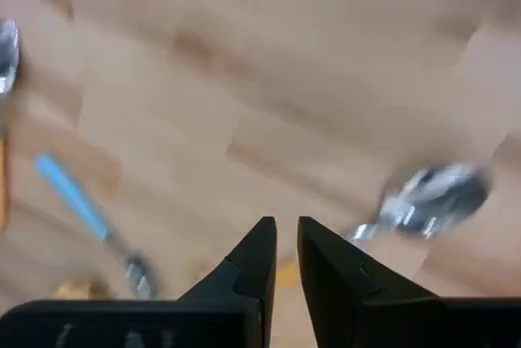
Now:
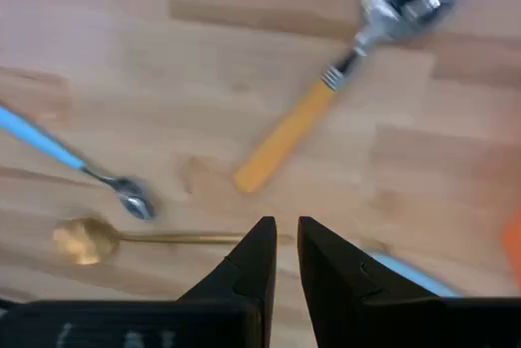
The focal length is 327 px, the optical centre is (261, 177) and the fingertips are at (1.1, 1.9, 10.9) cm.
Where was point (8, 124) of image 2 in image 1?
[58, 183]
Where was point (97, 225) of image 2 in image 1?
[98, 289]
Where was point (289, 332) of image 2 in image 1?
out of view
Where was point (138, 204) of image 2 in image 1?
[142, 284]
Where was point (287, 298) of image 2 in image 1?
out of view
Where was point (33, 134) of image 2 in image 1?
[75, 196]
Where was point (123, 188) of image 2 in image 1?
[133, 267]
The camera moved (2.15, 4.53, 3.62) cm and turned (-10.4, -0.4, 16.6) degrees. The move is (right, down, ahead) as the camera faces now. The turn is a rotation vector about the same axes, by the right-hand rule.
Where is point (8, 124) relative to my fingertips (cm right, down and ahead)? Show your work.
Match in image 1: (58, 183)
Lens distortion: small
Corrected for the turn = (58, 183) rotated by (10.4, 0.4, -16.6) degrees = (63, 182)
Disparity in y = 182 - 124 = 58 px
Pixels from centre = 182 - 177 = 5 px
Depth = (focal length * move down - pixels from centre * move ahead) / disparity = (327 * 4.53 - 5 * 3.62) / 58 = (1481.31 - 18.1) / 58 = 1463.21 / 58 = 25.2 cm
Right of the camera ≈ -19.8 cm
Down from the camera ≈ -4.1 cm
Offset = (right, down, depth) - fingertips = (-19.8, -4.1, 25.2) - (1.1, 1.9, 10.9) = (-20.9, -6.0, 14.3) cm
Between the fingers? no
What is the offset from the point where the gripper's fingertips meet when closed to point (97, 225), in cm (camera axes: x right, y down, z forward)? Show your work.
Match in image 1: (98, 289)
Lens distortion: small
Corrected for the turn = (98, 289) rotated by (10.4, 0.4, -16.6) degrees = (138, 265)
Disparity in x = 138 - 97 = 41 px
Pixels from centre = 138 - 261 = -123 px
Depth = (focal length * move right - pixels from centre * move ahead) / disparity = (327 * 2.15 - (-123) * 3.62) / 41 = (703.05 - (-445.26)) / 41 = 1148.31 / 41 = 28.0 cm
Right of the camera ≈ -14.2 cm
Down from the camera ≈ 4.2 cm
Offset = (right, down, depth) - fingertips = (-14.2, 4.2, 28.0) - (1.1, 1.9, 10.9) = (-15.3, 2.3, 17.1) cm
Between the fingers? no
